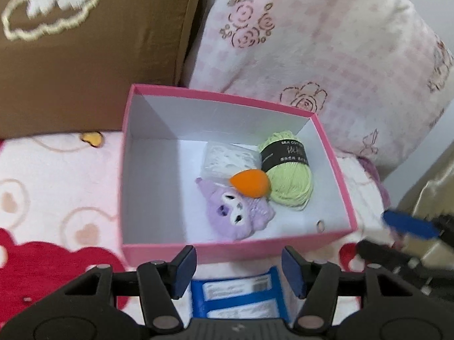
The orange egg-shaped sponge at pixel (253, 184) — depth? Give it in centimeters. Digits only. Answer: 33.7
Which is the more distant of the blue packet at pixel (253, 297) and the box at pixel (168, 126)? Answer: box
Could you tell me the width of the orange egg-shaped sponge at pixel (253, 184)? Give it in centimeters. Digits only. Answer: 4.7
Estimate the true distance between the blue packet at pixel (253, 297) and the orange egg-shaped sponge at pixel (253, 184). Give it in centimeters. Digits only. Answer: 15.4
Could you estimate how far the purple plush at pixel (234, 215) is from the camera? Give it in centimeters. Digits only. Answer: 32.7
